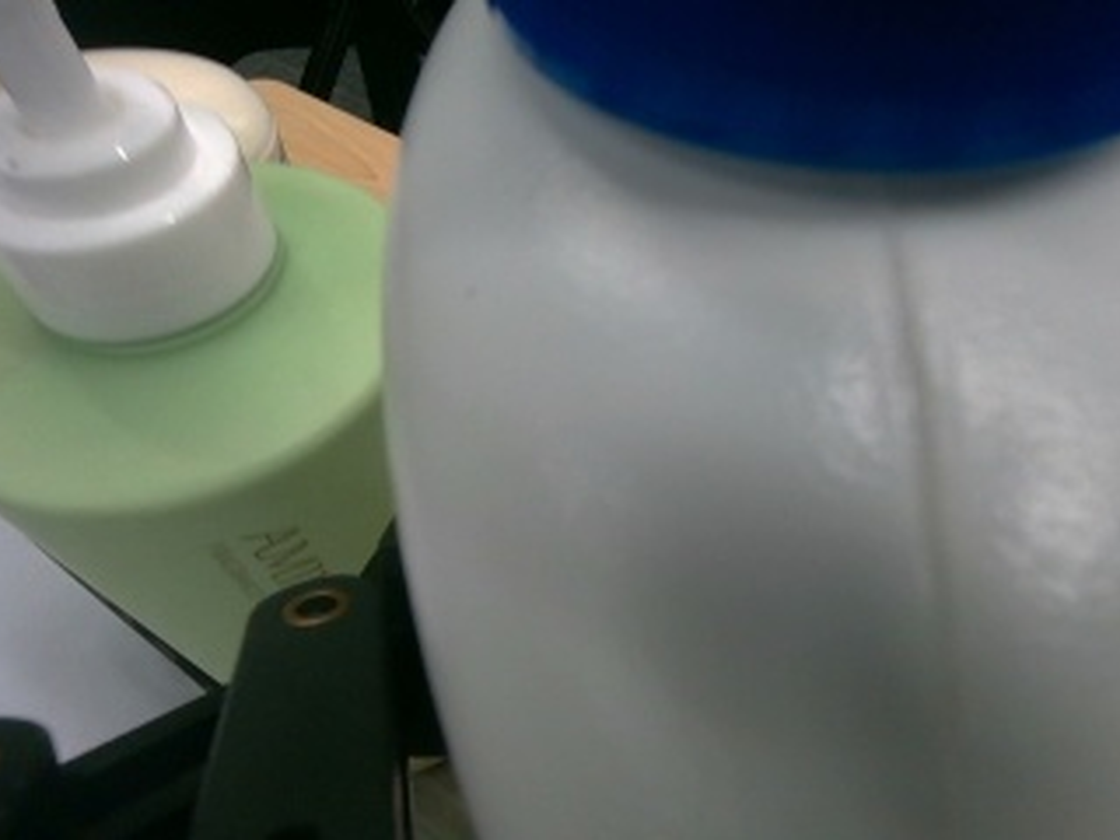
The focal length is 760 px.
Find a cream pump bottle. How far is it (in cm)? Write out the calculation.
Pixel: (148, 341)
Opposite edges: (14, 524), (237, 152)
Span in the image = √((237 - 14)² + (524 - 152)²) = 434 px
Real span ≈ 6.3 cm
Depth = focal length · real span / span in the image = 760 · 6.3 / 434 = 11.0 cm
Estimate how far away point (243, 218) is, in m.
0.117
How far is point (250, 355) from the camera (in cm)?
11.7
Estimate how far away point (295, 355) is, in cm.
11.8
